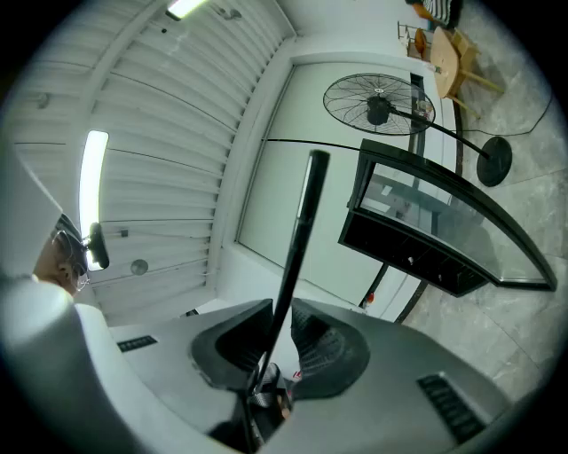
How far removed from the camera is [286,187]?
170.6 cm

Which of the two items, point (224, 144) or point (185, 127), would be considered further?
point (224, 144)

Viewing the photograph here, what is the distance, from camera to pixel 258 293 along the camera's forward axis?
1.782m

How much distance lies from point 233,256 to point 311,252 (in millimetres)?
1163

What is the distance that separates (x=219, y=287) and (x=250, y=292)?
77.1 centimetres

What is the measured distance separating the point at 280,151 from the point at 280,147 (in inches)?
2.24

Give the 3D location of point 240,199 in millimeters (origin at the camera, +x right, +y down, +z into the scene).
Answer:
(-674, -431, 1960)

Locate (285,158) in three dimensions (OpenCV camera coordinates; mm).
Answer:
(14, -949, 1691)

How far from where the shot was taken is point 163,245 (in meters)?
1.391

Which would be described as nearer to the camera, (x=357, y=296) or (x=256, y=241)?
(x=357, y=296)

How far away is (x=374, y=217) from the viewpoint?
0.487m

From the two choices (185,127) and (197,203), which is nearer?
(185,127)

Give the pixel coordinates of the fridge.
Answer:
(417, 249)

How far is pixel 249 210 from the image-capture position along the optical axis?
2.002 meters

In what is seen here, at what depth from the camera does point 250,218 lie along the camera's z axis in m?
2.004

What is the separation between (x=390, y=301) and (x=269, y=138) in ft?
8.437

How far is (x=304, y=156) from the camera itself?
1.563m

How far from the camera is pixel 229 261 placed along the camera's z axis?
6.547 feet
